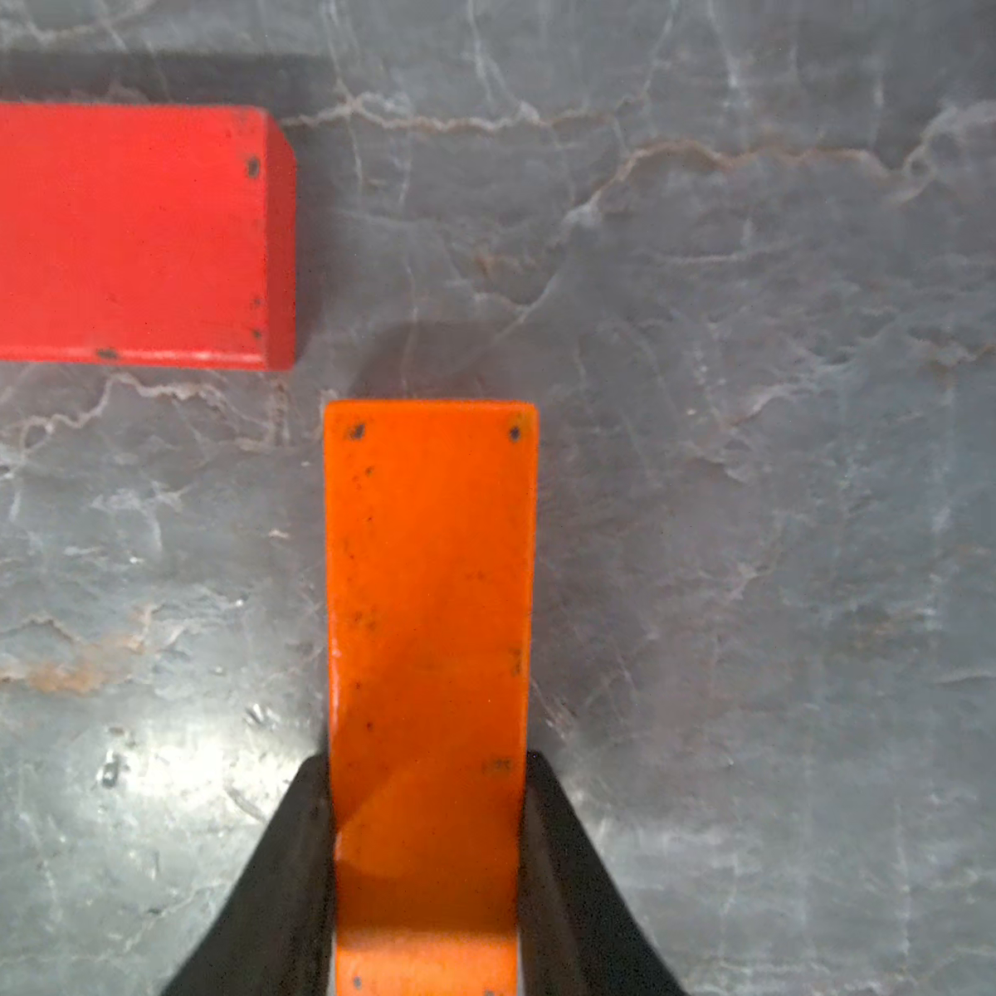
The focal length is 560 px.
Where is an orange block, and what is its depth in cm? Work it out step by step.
Position in the image: (427, 465)
Opposite edges: (330, 698), (527, 698)
Size in the image = 527 - 330 = 197 px
Physical size ≈ 2.9 cm
Depth = focal length × physical size / size in the image = 560 × 2.9 / 197 = 8.2 cm
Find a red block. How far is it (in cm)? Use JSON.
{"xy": [56, 233], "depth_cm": 7.7}
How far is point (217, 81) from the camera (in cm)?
8.4
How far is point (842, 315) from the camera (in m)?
0.09
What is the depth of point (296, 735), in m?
0.10
